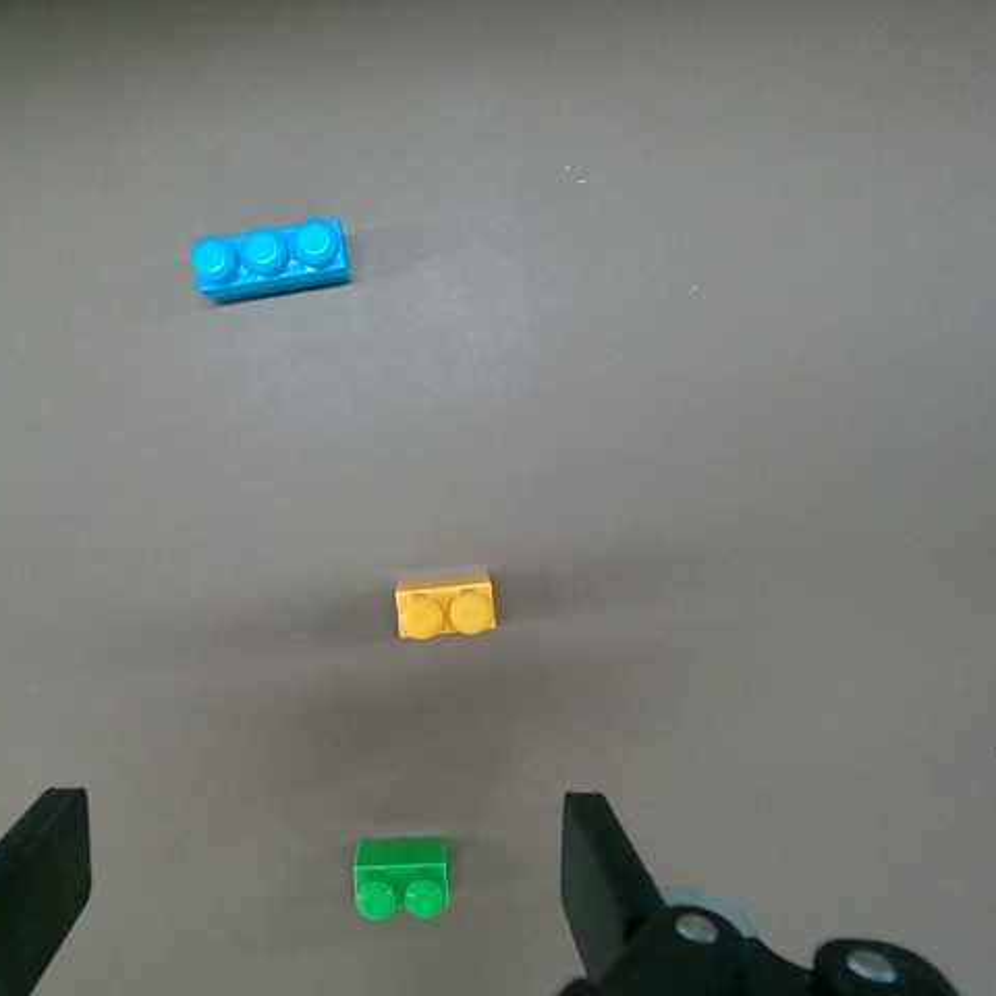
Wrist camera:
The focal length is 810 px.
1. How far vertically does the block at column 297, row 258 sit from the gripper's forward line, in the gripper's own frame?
up: 187 millimeters
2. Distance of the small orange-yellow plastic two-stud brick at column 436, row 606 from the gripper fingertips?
346 millimeters
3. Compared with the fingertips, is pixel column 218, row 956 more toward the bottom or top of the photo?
bottom
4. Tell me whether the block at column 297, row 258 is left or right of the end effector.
left
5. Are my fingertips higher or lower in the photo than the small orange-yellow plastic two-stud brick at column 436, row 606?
lower
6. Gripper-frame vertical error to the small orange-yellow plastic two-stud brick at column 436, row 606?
down: 31 millimeters
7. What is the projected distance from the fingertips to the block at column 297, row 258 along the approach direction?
352 millimeters
